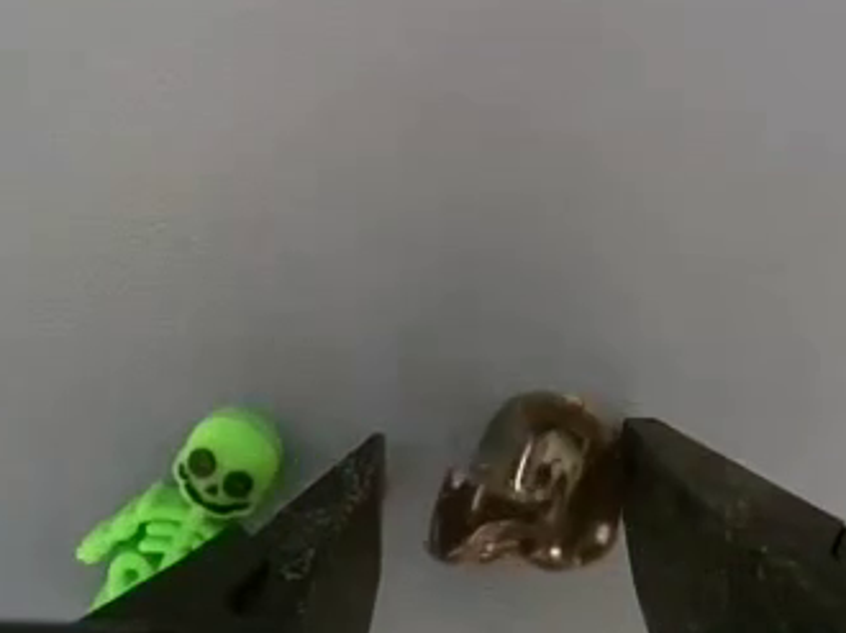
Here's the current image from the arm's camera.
Q1. Determine whether the small brown translucent trinket at (531,493) is wider than 3.8 cm. Write 1 for yes and 0 for no.
A1. 0

Q2. What distance separates the green skeleton trinket at (188,508) from the small brown translucent trinket at (531,493) in cm? Number only.
A2. 4.0

